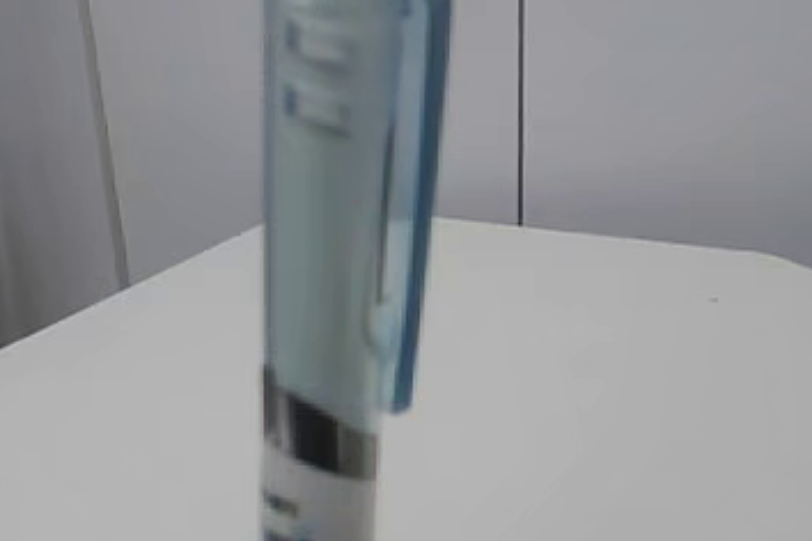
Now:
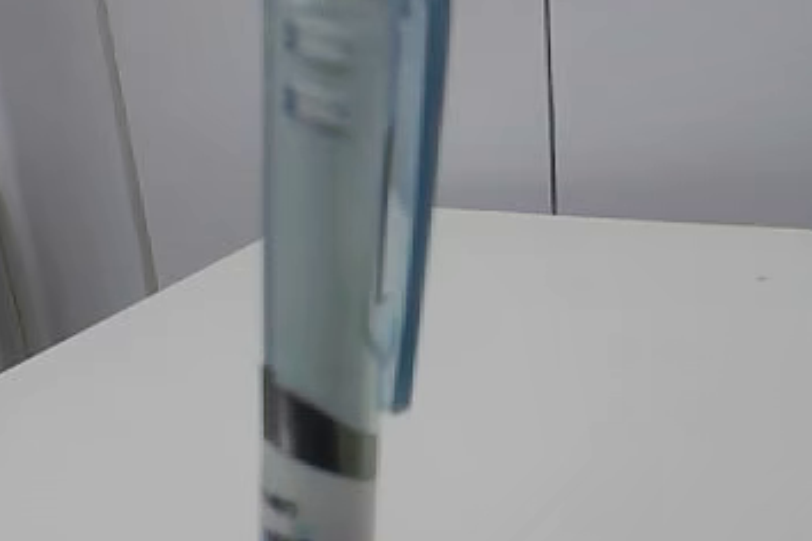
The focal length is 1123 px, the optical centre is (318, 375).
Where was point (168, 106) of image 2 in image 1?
[146, 102]
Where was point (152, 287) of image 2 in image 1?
[126, 279]
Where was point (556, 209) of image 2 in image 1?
[523, 222]
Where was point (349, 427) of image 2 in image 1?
moved
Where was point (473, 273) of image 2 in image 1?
[441, 281]
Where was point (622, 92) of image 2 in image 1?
[590, 109]
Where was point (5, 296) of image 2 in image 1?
out of view
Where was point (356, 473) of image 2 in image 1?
moved
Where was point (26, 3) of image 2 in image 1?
out of view
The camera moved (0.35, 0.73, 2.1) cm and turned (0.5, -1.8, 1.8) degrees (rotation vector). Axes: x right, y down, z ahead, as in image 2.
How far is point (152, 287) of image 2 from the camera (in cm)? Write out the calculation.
Same point in image 1: (126, 279)
Lens distortion: small
Without the rotation = (126, 279) rotated by (-0.5, 1.8, -1.8) degrees = (159, 295)
Shift in y = 295 − 287 = 8 px, too small to triangulate
Estimated depth ≈ 119.6 cm
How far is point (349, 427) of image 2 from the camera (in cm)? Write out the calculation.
Same point in image 1: it moved, so can't triangulate
Estimated depth ≈ 10.0 cm
